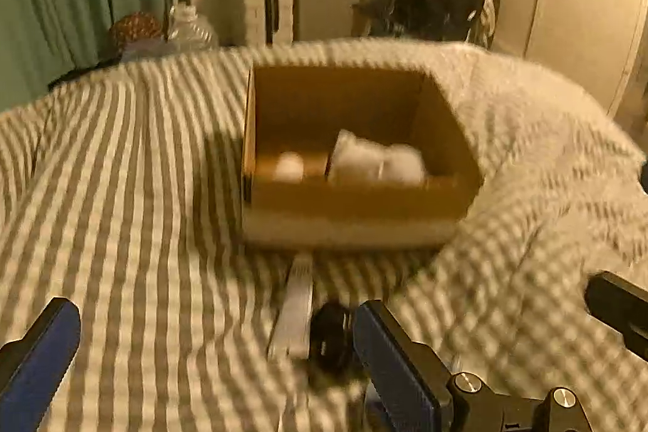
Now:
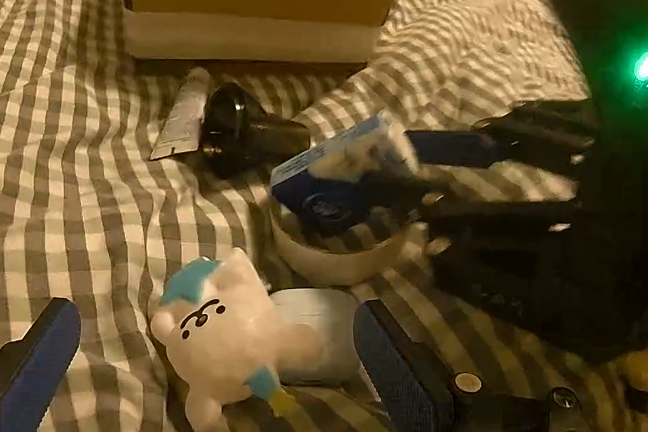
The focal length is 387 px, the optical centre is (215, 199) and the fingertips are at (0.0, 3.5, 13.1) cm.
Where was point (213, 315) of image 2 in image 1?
out of view
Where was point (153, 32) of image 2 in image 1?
[264, 226]
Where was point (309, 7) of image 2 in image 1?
[405, 211]
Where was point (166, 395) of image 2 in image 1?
out of view
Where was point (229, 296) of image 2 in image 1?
out of view
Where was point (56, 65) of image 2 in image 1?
[178, 254]
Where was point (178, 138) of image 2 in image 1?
[291, 338]
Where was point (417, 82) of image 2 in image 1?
[490, 272]
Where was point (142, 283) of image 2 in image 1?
out of view
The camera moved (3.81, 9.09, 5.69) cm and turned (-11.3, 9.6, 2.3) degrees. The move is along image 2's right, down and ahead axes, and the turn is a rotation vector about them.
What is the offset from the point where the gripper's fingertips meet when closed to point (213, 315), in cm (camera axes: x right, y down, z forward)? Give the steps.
Same point in image 1: out of view, so can't triangulate
Depth by eye: about 12.9 cm
Right of the camera = (x - centre x) * depth / focal length = (213 - 215) * 12.9 / 387 = -0.1 cm
Down from the camera = (y - centre y) * depth / focal length = (315 - 199) * 12.9 / 387 = 3.9 cm
From the fingertips = (right, down, depth) - fingertips = (-0.1, 3.9, 12.9) - (0.0, 3.5, 13.1) = (-0.1, 0.4, -0.2) cm
Would the fingertips close on that exact spot? yes
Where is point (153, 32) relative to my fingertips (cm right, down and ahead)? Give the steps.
Same point in image 1: (264, 226)
Lens distortion: too large to triangulate
Depth by eye: about 28.8 cm
Right of the camera: about -5.0 cm
Down from the camera: about -13.4 cm
From the fingertips = (right, down, depth) - fingertips = (-5.0, -13.4, 28.8) - (0.0, 3.5, 13.1) = (-5.0, -16.9, 15.7) cm
Would the fingertips close on that exact spot? no
